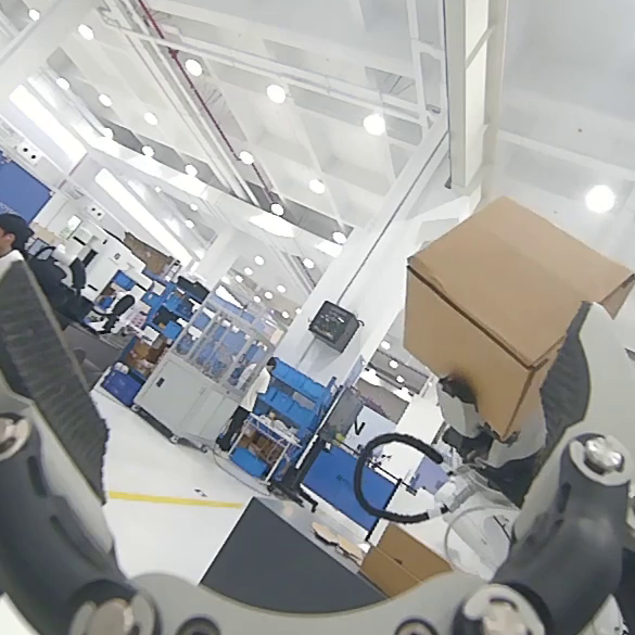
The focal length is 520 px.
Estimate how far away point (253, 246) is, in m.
7.406
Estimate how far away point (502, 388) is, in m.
0.248
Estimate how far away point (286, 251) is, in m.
7.356
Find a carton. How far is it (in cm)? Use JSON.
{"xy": [496, 292], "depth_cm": 24.2}
